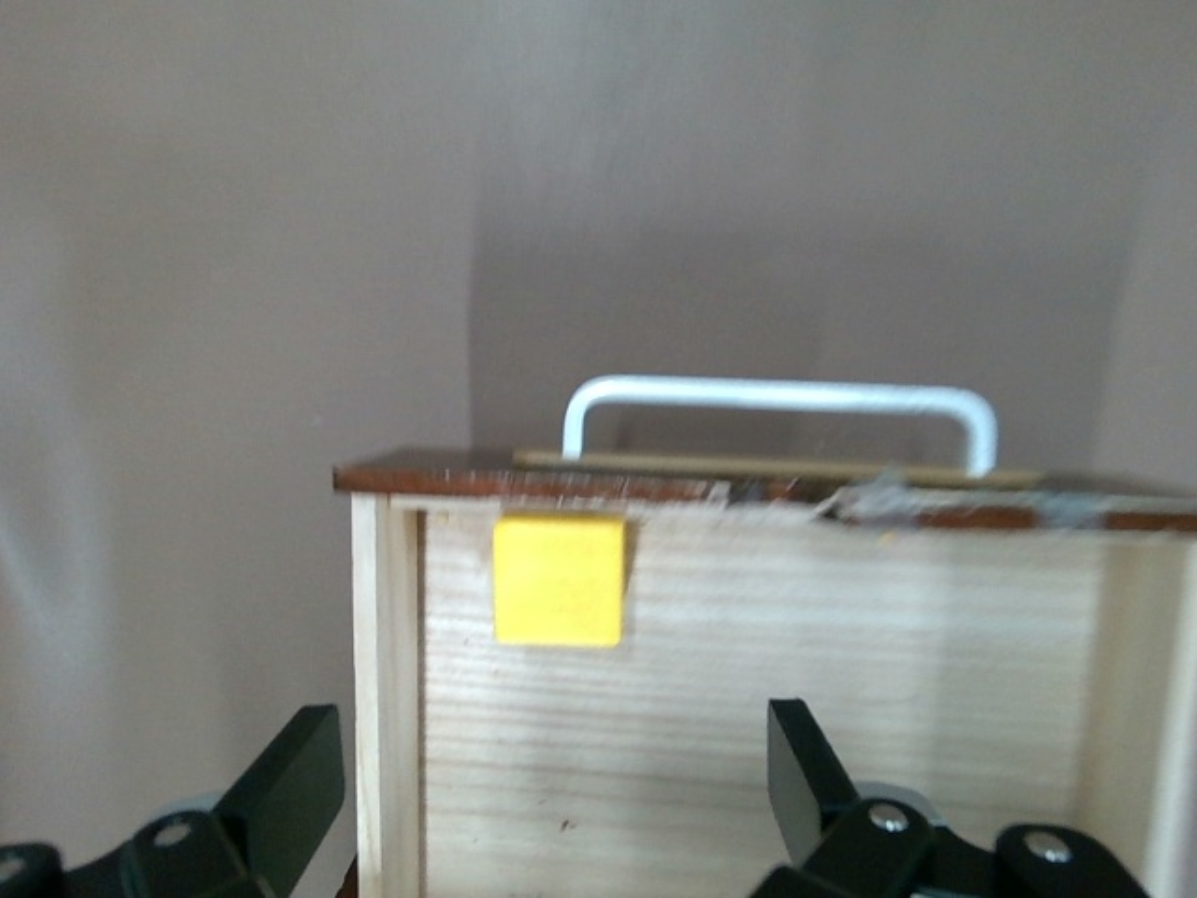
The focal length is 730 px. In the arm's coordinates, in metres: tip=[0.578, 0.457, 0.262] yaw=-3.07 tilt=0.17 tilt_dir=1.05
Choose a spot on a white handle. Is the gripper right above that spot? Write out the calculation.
White handle: at (966, 406)
Spot straight below the gripper: (599, 534)
Offset right in the image ≈ 0.140 m
Offset up in the image ≈ 0.044 m
Image right, in the arm's axes = (cos(yaw), sin(yaw)) = (cos(-3.07), sin(-3.07)) = (-0.997, -0.072)
Image up, in the arm's axes = (-sin(yaw), cos(yaw)) = (0.072, -0.997)
Move = offset right * image right + offset up * image up = 0.140 * (-0.997, -0.072) + 0.044 * (0.072, -0.997) = (-0.136, -0.054) m
New position = tip + move = (0.578, 0.457) + (-0.136, -0.054) = (0.442, 0.403) m
Length of the move = sqrt((-0.136)^2 + (-0.054)^2) = 0.146 m
Lined up (within 0.02 m)? 0.146 >= 0.02, so no
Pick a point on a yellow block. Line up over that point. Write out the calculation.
Yellow block: at (558, 562)
Spot straight below the gripper: (599, 534)
Offset right in the image ≈ -0.016 m
Offset up in the image ≈ -0.011 m
Image right, in the arm's axes = (cos(yaw), sin(yaw)) = (cos(-3.07), sin(-3.07)) = (-0.997, -0.072)
Image up, in the arm's axes = (-sin(yaw), cos(yaw)) = (0.072, -0.997)
Move = offset right * image right + offset up * image up = -0.016 * (-0.997, -0.072) + (-0.011) * (0.072, -0.997) = (0.015, 0.012) m
New position = tip + move = (0.578, 0.457) + (0.015, 0.012) = (0.593, 0.469) m
Length of the move = sqrt(0.015^2 + 0.012^2) = 0.019 m
Lined up already (within 0.02 m)? 0.019 < 0.02, so yes
